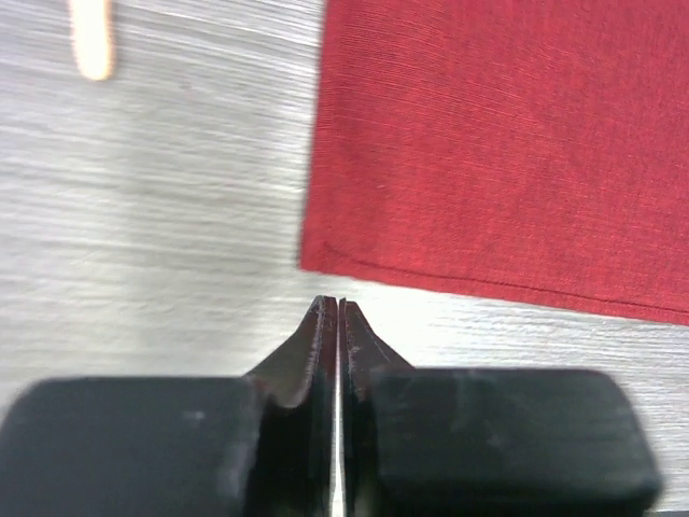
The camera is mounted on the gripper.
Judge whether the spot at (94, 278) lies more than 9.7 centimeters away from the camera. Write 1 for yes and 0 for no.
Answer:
1
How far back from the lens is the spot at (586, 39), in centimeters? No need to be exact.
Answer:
21 centimeters or so.
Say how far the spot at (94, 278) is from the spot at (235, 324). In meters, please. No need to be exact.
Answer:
The distance is about 0.06 meters.
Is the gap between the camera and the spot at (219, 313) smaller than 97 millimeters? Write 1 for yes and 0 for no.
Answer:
0
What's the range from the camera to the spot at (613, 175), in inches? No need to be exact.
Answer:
Depth: 9 inches.
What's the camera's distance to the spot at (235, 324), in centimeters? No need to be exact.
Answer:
Maybe 19 centimeters.
